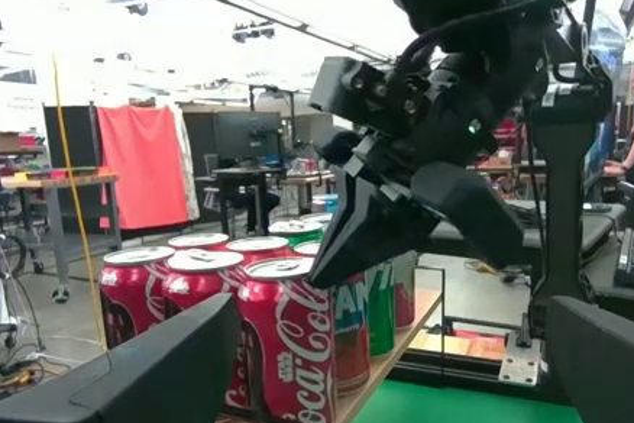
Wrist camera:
To carry something from the green can at (381, 293) over to the red Coca-Cola can at (284, 307), which direction in the camera image does the arm travel, right or left? Left
Which direction, right or left, would the red Coca-Cola can at (284, 307) need to go to end up on the other side of the green can at (381, 293) as seen by the camera? Right
If the only one of the green can at (381, 293) and the red Coca-Cola can at (284, 307) left unmoved is the one nearest the lens, is the red Coca-Cola can at (284, 307) left unmoved? Yes
